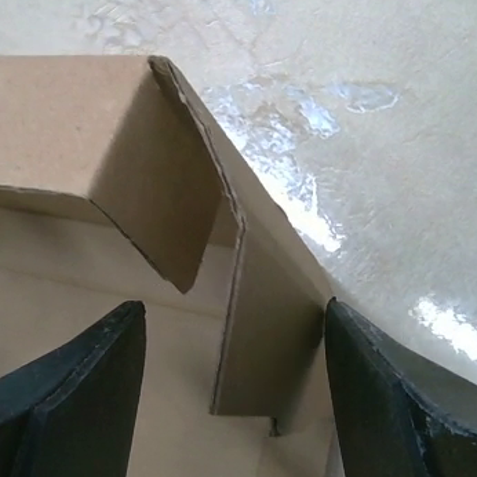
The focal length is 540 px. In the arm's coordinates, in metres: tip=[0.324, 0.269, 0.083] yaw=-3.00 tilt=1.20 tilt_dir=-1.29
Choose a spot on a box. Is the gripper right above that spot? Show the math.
Box: pixel (70, 186)
Going straight down, the gripper lands at: (290, 342)
Gap right in the image ≈ -0.006 m
Gap up in the image ≈ 0.010 m
Image right, in the arm's axes = (cos(yaw), sin(yaw)) = (cos(-3.00), sin(-3.00)) = (-0.990, -0.141)
Image up, in the arm's axes = (-sin(yaw), cos(yaw)) = (0.141, -0.990)
Move = gap right × image right + gap up × image up = -0.006 × (-0.990, -0.141) + 0.010 × (0.141, -0.990) = (0.007, -0.009) m
Goal = tip + move = (0.324, 0.269) + (0.007, -0.009) = (0.331, 0.260) m
Distance to move = √(0.007² + (-0.009)²) = 0.011 m
Lined up (within 0.02 m)? 0.011 < 0.02, so yes
